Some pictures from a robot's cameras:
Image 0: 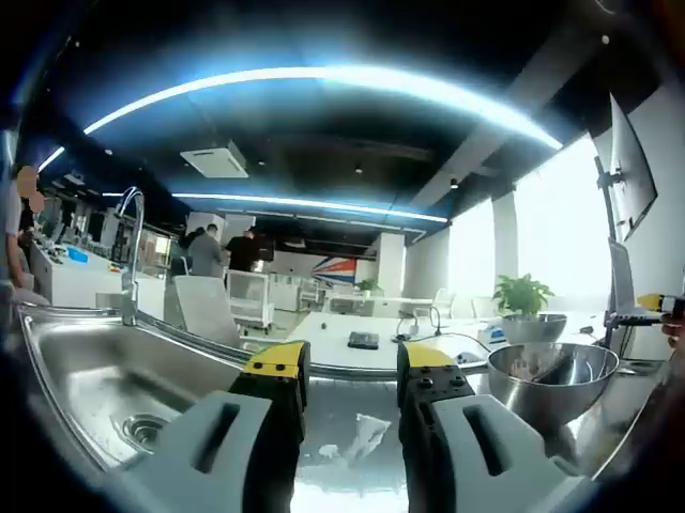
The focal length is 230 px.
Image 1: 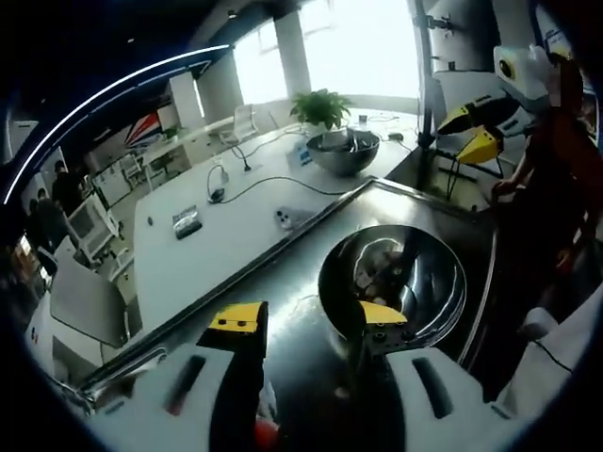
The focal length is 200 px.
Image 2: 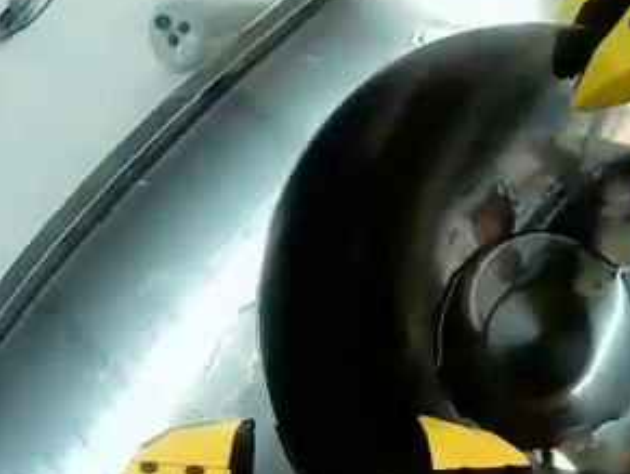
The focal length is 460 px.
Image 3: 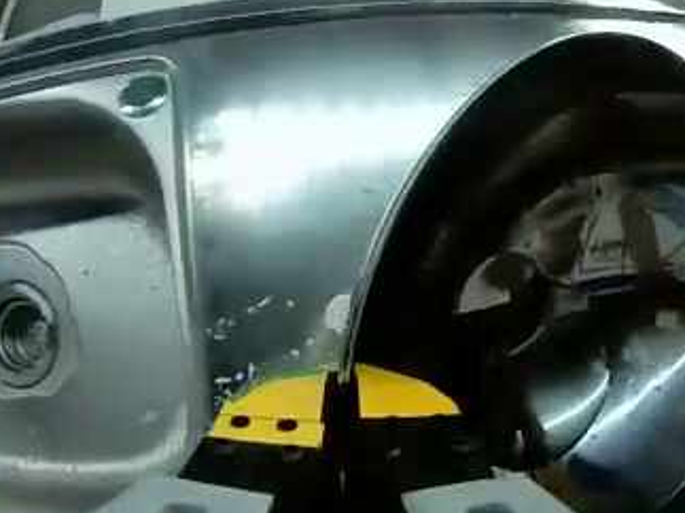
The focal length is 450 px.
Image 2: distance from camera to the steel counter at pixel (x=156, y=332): 22 cm
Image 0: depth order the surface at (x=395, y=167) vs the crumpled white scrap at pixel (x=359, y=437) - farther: the surface at (x=395, y=167)
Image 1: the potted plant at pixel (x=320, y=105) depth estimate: 98 cm
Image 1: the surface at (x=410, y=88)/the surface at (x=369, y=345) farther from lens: the surface at (x=410, y=88)
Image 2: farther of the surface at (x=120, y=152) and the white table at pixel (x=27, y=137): the white table at pixel (x=27, y=137)
